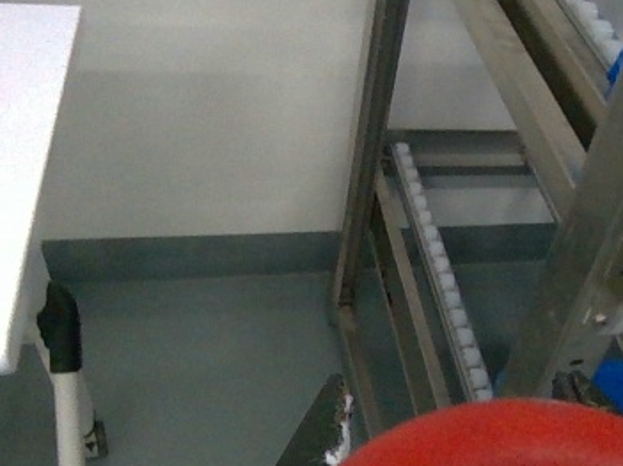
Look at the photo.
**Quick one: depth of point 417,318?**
about 105.5 cm

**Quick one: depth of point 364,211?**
about 123.0 cm

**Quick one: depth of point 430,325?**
about 111.5 cm

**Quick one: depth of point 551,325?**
about 55.4 cm

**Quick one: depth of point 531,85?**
about 62.5 cm

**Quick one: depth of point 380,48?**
about 102.9 cm

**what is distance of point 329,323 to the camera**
about 143.3 cm

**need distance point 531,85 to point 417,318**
about 50.3 cm

